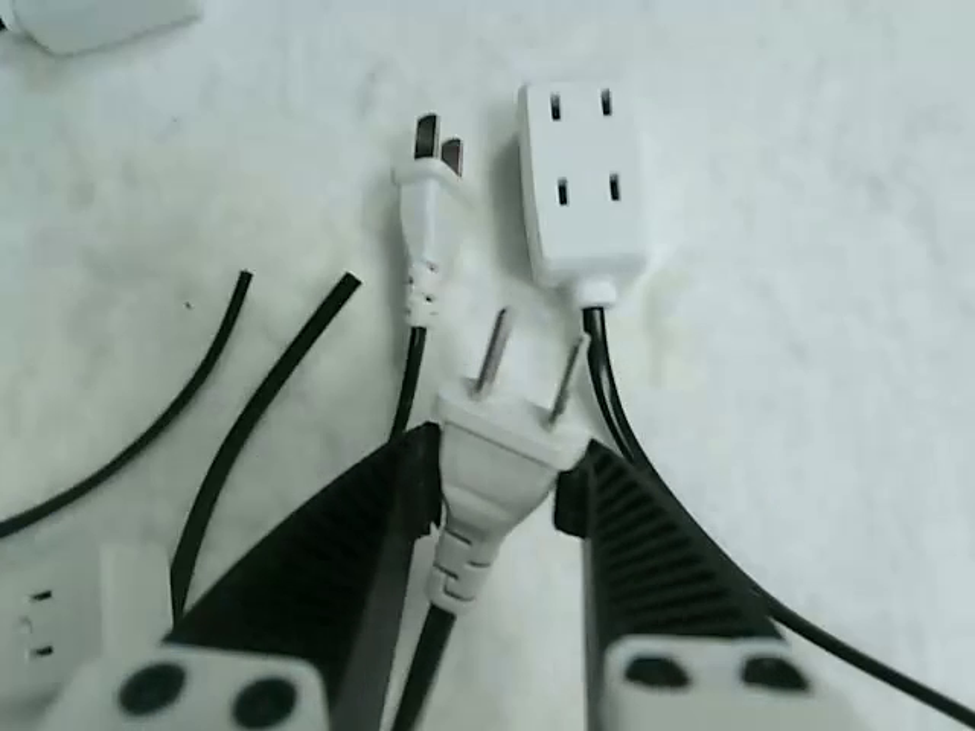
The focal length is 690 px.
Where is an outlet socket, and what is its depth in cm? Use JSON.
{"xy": [581, 189], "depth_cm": 15.9}
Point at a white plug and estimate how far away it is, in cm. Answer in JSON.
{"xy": [491, 434], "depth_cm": 12.1}
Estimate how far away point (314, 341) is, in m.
0.18
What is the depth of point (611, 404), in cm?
16.4
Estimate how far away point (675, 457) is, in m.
0.16
